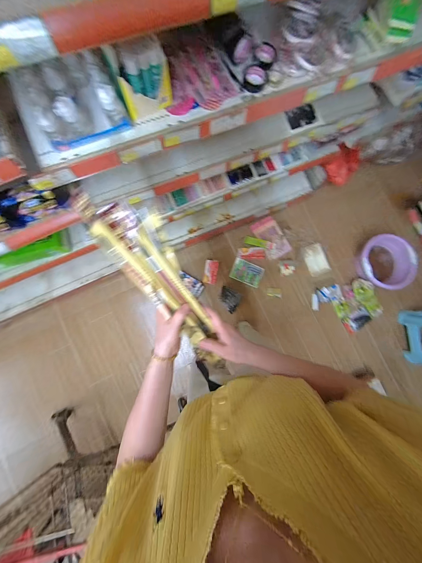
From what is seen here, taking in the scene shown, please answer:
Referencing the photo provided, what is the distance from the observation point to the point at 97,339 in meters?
1.369

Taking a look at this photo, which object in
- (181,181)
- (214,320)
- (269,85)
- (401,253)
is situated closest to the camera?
(214,320)

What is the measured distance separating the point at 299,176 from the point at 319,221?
0.355 metres

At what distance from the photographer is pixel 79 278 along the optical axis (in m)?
1.243

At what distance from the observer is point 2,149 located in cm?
42.7

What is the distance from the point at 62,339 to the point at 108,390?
441 millimetres

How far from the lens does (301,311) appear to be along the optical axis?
1452 mm

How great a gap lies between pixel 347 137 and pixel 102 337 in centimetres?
179.5

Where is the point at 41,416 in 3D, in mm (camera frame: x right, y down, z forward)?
(-1072, 857, 1316)

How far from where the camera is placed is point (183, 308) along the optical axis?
0.401 meters

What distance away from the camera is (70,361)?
53.14 inches

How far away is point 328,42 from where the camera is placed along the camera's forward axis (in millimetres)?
549

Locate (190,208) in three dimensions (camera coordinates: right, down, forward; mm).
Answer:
(-101, -357, 1023)

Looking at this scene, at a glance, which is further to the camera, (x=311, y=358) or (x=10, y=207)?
(x=311, y=358)

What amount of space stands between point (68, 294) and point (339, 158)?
176.7 cm

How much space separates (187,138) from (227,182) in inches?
18.80

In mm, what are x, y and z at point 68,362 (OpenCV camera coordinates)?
(-927, 526, 1350)

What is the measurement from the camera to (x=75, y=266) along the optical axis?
1200 millimetres

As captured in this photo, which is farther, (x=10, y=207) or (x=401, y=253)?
(x=401, y=253)

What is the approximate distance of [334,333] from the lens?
4.764ft

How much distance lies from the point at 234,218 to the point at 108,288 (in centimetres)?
91.7

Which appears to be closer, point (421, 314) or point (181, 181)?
point (181, 181)

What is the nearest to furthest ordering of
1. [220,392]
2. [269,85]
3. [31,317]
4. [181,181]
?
[220,392]
[269,85]
[181,181]
[31,317]
